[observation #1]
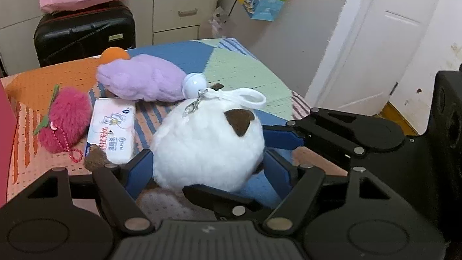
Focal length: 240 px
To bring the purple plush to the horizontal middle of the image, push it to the right.
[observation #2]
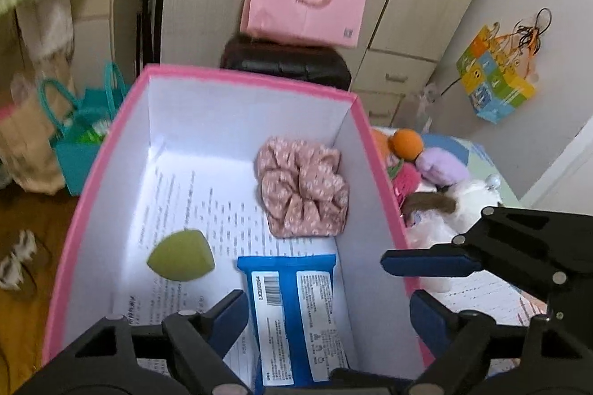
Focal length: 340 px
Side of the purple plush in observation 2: right.
